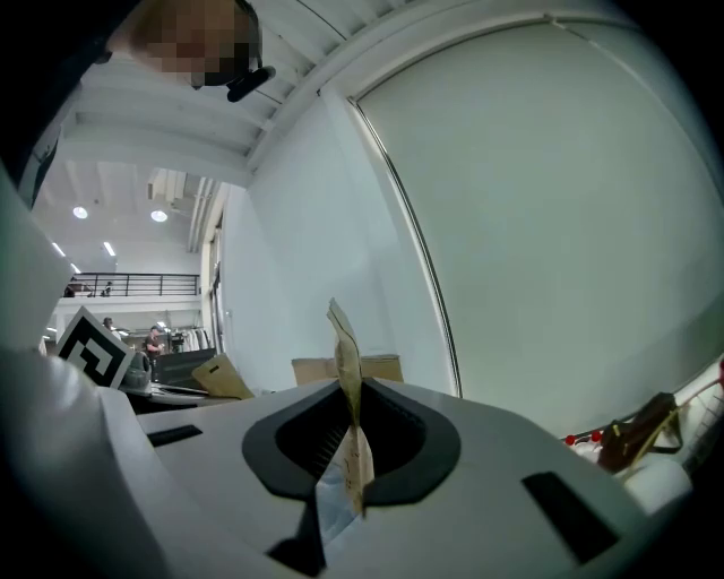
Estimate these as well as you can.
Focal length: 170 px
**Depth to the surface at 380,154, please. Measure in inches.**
Depth: 29.1 inches.

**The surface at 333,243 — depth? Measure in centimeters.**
The depth is 71.2 centimeters.

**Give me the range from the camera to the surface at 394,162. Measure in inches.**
Somewhere near 28.5 inches.

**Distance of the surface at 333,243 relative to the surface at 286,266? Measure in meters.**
Roughly 0.390 meters.

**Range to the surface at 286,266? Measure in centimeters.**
93.9 centimeters from the camera.

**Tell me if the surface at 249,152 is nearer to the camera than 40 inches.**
No.

